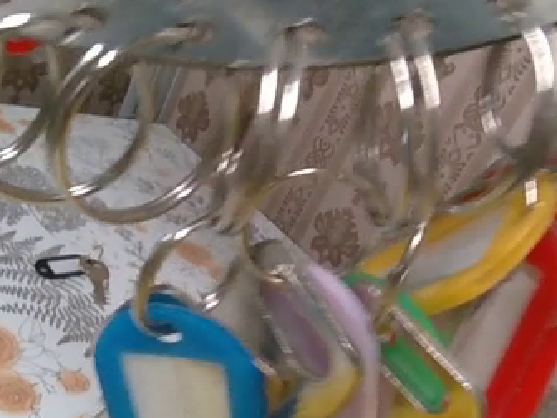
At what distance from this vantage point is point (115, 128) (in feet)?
2.560

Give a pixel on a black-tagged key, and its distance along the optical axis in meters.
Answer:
[63,269], 0.485 meters

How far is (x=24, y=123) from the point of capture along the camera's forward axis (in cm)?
67.9

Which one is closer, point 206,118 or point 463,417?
point 463,417

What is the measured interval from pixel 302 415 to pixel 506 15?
57 millimetres

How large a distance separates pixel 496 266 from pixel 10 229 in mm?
477

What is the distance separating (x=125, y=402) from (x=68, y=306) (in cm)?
38.2

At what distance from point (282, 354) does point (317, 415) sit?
0.033ft

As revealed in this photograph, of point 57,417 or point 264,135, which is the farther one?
point 57,417

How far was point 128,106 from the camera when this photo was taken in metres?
0.909

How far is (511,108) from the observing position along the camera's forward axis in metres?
0.606

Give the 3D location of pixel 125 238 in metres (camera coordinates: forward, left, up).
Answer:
(0.568, 0.136, -0.026)

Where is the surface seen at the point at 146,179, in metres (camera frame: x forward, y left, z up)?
(0.689, 0.141, 0.031)

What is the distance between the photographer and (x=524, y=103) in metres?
0.599

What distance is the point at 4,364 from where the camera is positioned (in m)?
0.377

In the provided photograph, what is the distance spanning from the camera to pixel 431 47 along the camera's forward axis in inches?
2.64

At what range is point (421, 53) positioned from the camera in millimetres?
67

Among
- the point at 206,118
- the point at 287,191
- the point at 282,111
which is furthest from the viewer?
the point at 206,118
